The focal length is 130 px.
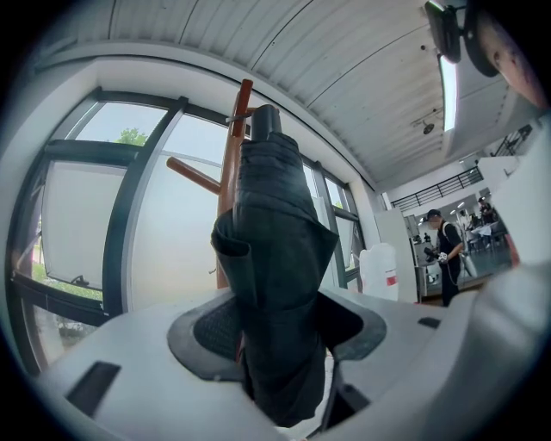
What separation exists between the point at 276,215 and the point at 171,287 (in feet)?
2.445

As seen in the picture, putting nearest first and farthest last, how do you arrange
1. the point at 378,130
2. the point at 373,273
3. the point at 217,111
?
the point at 373,273 < the point at 217,111 < the point at 378,130

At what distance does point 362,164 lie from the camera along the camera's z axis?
78.40 inches

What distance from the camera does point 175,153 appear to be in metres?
0.660

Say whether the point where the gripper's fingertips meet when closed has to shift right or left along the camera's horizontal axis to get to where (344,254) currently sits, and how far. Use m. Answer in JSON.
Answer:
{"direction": "right", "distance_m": 0.904}

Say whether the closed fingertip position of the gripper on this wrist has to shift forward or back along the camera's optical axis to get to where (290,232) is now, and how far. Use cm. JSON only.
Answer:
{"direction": "back", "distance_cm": 4.1}

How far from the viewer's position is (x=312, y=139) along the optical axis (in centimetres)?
126.1

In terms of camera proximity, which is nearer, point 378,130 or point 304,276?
point 304,276

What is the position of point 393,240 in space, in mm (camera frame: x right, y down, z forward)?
(1634, 285, 1454)

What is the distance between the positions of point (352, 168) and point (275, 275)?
7.302 ft

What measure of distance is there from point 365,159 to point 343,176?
23.20 inches

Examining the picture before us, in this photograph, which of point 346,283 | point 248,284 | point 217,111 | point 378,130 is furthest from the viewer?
point 378,130

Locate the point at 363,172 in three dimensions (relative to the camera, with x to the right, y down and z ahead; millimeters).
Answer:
(1532, -844, 1961)

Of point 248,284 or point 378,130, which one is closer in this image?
point 248,284

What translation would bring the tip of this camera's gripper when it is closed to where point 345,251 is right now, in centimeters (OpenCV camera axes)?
(93.4, 37.7, 151.7)

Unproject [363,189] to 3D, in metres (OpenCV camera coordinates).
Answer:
(1.413, -0.512, 1.849)

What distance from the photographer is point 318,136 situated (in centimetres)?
126.7

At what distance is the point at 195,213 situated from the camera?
66.3 cm

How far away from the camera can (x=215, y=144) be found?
88.6cm

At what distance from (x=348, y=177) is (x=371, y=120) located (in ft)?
3.106

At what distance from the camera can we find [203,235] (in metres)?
0.661

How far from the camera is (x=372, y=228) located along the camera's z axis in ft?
5.585

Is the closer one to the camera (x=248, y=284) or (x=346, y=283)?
(x=248, y=284)

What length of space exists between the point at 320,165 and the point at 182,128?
4.997 ft

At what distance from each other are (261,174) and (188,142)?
1.068 meters

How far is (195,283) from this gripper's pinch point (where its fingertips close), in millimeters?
681

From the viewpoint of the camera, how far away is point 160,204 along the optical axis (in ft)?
1.830
